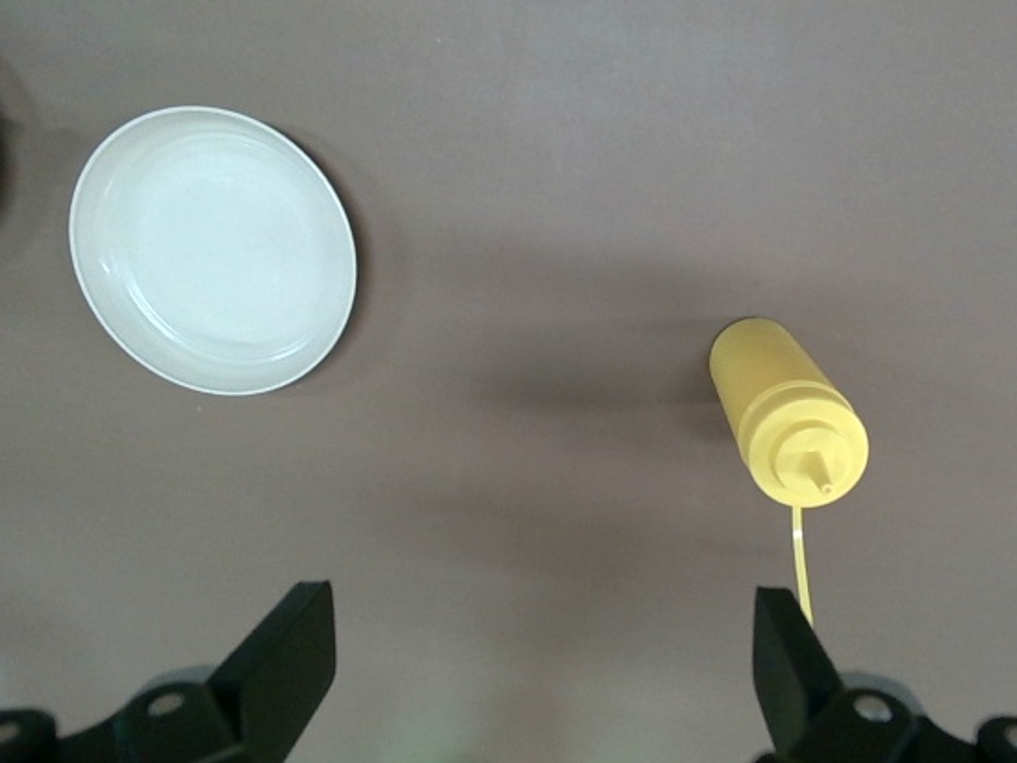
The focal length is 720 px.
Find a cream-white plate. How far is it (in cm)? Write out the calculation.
Location: (212, 243)
Edges: (71, 250), (354, 250)
Size in pixels = 354 − 71 = 283 px
True size ≈ 19.8 cm
Distance from the camera = focal length × true size / size in pixels = 720 × 19.8 / 283 = 50.4 cm
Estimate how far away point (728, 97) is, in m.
0.475
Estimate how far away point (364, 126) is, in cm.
48.6
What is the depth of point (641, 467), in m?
0.546
